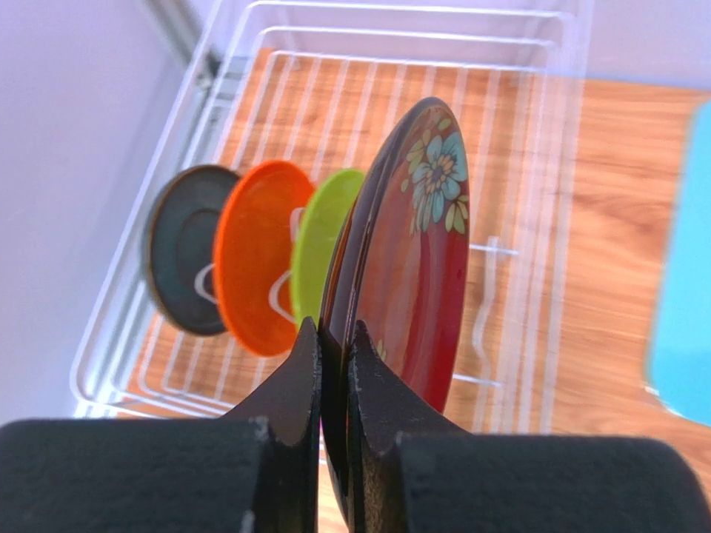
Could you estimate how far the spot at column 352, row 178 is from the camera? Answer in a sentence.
As far as I can tell, the spot at column 352, row 178 is 345 mm from the camera.
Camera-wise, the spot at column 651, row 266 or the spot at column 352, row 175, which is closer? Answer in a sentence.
Checking the spot at column 651, row 266 against the spot at column 352, row 175, the one with less depth is the spot at column 352, row 175.
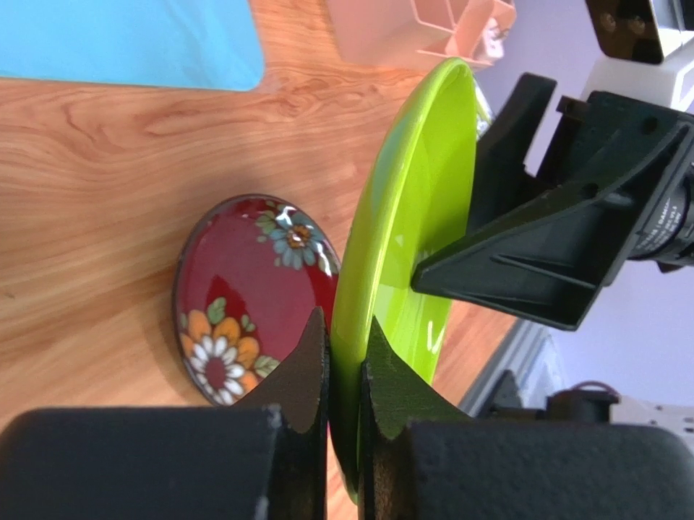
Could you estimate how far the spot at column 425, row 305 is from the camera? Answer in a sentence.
As far as I can tell, the spot at column 425, row 305 is 221 mm from the camera.
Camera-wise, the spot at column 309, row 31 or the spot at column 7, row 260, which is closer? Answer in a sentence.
Checking the spot at column 309, row 31 against the spot at column 7, row 260, the one with less depth is the spot at column 7, row 260.
